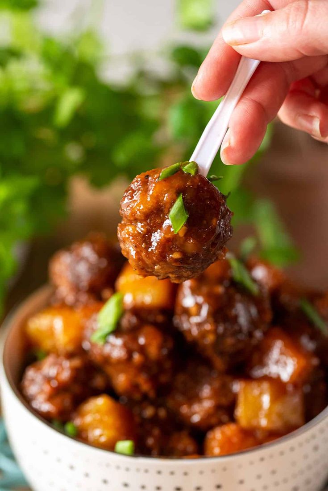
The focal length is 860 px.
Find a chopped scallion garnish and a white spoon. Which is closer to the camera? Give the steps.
Chopped scallion garnish: pixel (109, 318), depth ≈ 28.3 cm
White spoon: pixel (223, 116), depth ≈ 23.6 cm
Compare the depths: 23.6 < 28.3
Closer to the camera: white spoon
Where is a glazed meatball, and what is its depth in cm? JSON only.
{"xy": [159, 228], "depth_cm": 22.1}
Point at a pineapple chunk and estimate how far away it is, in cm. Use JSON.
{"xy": [58, 328], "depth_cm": 30.7}
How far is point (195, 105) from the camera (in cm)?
36.8
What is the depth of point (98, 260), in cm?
31.7
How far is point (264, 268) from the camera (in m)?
0.314
